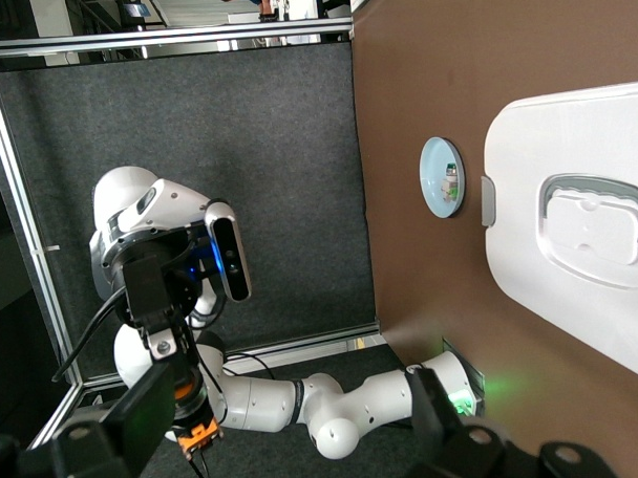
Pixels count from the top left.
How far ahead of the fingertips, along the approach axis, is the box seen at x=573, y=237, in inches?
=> 8.8
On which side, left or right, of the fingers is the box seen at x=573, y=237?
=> right
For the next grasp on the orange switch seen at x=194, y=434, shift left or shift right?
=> left
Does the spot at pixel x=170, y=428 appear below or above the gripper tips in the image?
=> Below.
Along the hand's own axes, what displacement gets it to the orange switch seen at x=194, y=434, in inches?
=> left 4.0 / down 5.7 / forward 7.1
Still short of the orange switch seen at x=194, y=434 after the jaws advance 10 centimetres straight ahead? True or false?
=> True.
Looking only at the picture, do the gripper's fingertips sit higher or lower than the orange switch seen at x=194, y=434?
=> Higher.
